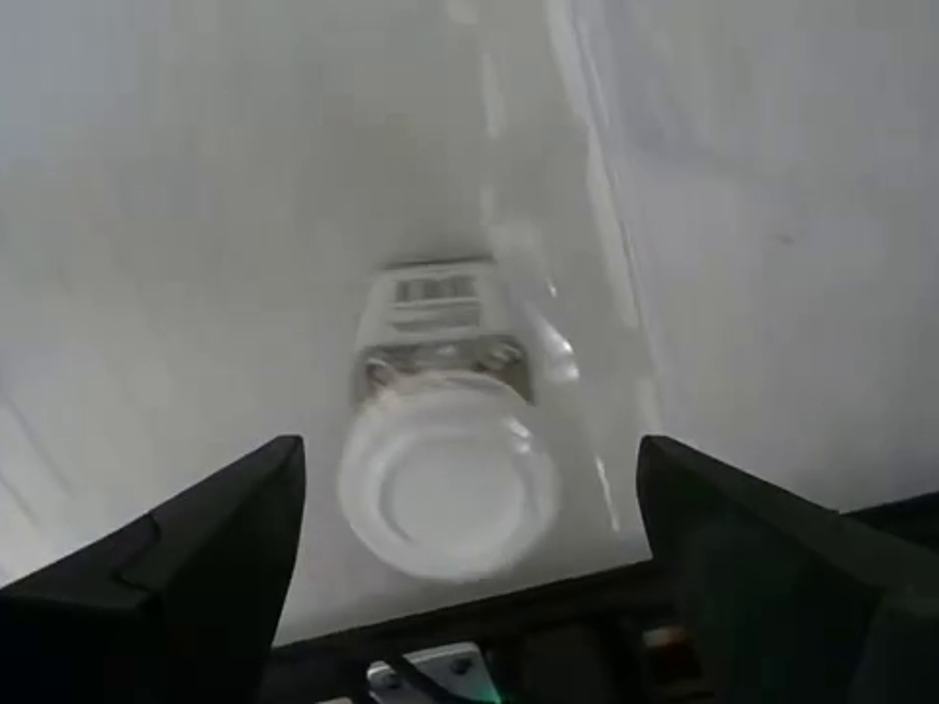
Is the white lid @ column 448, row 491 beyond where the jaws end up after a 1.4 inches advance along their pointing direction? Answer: No.
